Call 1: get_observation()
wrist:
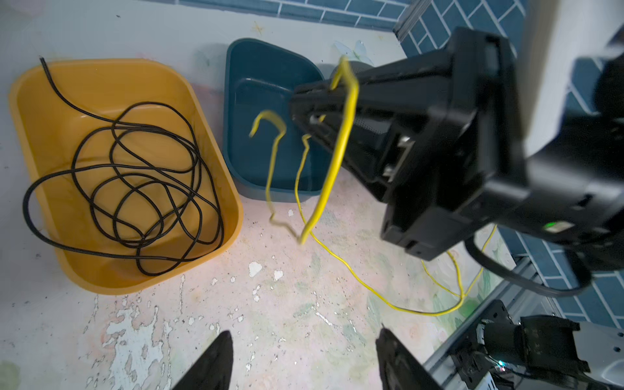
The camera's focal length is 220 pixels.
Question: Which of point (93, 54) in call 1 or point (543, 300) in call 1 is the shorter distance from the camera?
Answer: Point (93, 54) in call 1.

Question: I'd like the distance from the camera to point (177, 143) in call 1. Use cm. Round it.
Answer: Around 32 cm.

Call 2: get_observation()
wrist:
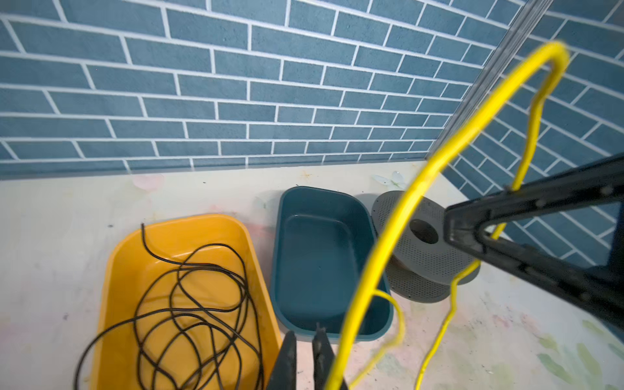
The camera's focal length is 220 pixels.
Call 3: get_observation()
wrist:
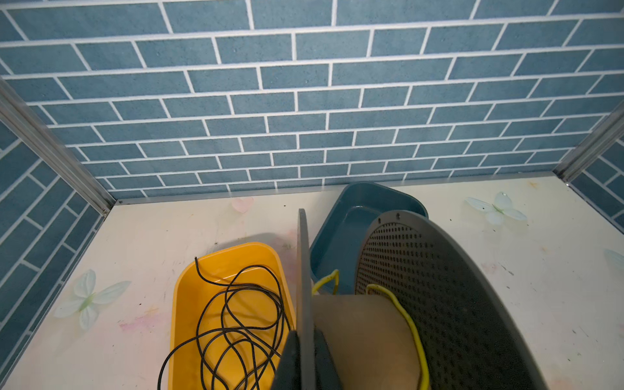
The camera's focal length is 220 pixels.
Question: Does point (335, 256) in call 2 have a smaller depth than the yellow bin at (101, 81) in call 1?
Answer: No.

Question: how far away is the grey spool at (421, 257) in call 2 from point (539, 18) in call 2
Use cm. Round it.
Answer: Around 62 cm.

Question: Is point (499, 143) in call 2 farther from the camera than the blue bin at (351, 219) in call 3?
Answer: Yes.

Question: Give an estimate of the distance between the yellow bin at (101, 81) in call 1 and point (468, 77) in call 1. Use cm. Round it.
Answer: Around 37 cm.

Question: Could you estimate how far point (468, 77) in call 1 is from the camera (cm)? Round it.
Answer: Around 9 cm.

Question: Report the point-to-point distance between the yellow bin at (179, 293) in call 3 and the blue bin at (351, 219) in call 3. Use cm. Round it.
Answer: Around 34 cm.

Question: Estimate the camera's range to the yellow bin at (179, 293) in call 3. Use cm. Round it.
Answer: Around 33 cm.

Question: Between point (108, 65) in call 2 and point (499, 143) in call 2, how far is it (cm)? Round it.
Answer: Around 89 cm.

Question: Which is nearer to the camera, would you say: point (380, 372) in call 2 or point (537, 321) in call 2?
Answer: Point (380, 372) in call 2.

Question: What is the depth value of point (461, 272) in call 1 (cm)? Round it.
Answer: Around 48 cm.

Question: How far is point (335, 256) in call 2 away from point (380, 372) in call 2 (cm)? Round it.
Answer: Around 17 cm.

